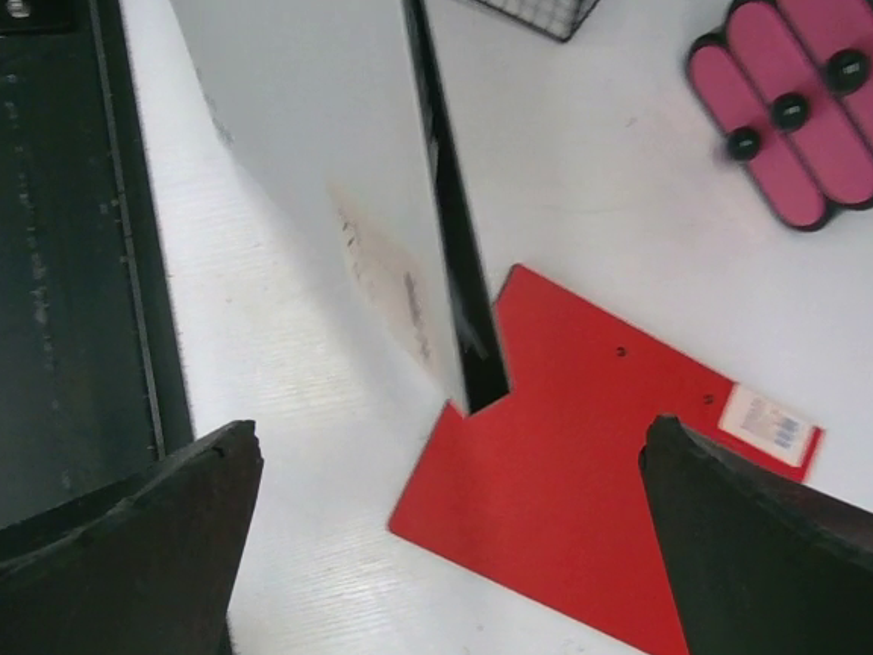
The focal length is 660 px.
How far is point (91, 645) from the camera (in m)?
0.081
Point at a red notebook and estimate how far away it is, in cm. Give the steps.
Pixel: (525, 505)
Endpoints: (545, 604), (670, 348)
Apparent span = √((670 - 545)² + (604 - 348)²) = 285 px
Real span ≈ 23.2 cm
Distance from the camera = focal length × real span / apparent span = 660 × 23.2 / 285 = 53.7 cm
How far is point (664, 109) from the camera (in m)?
0.593
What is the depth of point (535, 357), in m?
0.526
